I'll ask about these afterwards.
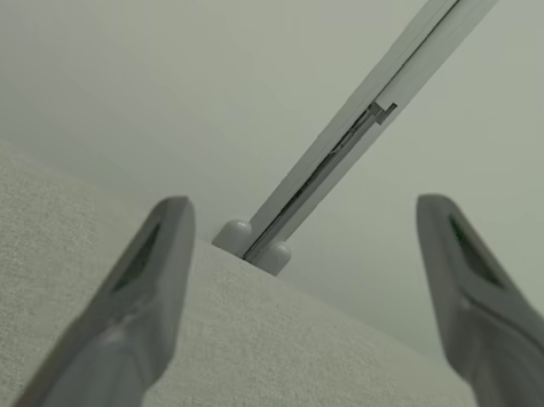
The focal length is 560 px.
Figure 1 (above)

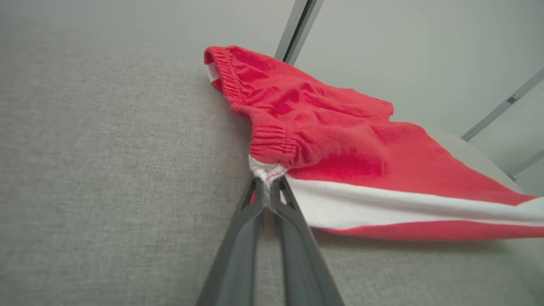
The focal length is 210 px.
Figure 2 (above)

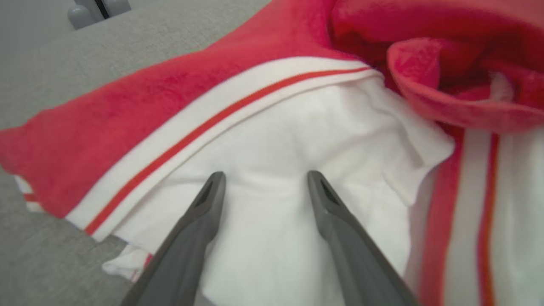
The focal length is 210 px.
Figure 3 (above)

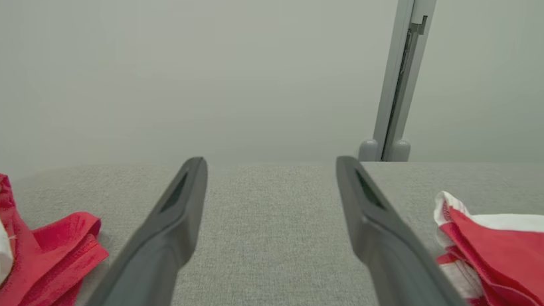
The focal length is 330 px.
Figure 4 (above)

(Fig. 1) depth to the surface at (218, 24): 67.1 cm
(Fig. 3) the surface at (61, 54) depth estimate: 13.2 cm
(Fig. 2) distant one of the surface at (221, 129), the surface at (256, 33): the surface at (256, 33)
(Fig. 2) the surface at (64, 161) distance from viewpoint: 11.0 cm
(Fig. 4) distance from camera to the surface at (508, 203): 31.8 cm
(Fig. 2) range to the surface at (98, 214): 9.9 cm
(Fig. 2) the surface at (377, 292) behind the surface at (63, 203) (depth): 3.2 cm
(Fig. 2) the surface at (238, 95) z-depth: 18.9 cm
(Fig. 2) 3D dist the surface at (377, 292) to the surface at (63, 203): 18.1 cm
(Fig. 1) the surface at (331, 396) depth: 39.5 cm
